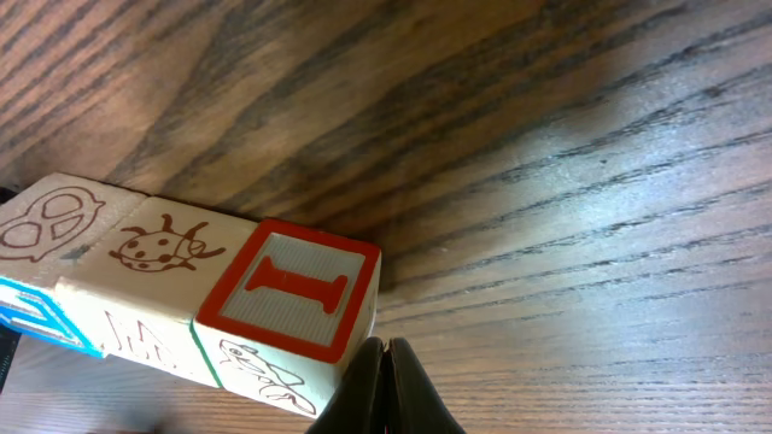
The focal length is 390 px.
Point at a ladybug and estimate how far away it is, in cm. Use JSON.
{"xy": [159, 251], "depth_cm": 8.5}
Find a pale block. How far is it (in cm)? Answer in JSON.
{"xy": [282, 324], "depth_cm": 7.4}
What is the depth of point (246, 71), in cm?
6.9
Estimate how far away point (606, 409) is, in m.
0.116
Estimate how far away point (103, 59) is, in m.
0.075
